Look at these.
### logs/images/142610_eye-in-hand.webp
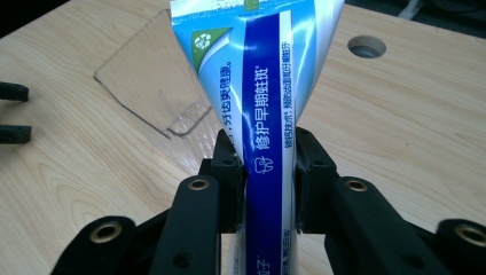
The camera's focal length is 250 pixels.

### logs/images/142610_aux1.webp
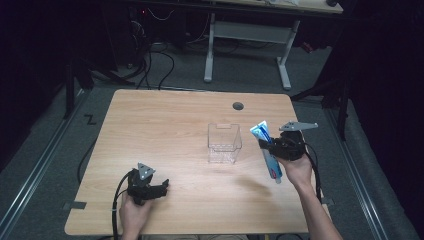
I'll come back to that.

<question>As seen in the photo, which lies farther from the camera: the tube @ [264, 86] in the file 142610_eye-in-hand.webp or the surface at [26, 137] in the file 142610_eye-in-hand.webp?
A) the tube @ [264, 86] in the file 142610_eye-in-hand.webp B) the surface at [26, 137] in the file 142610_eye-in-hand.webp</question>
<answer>B)</answer>
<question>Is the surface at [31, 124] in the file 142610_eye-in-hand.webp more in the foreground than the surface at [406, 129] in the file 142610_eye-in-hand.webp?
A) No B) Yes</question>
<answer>A)</answer>
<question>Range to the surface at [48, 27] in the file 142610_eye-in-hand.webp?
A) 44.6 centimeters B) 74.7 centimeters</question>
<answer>A)</answer>
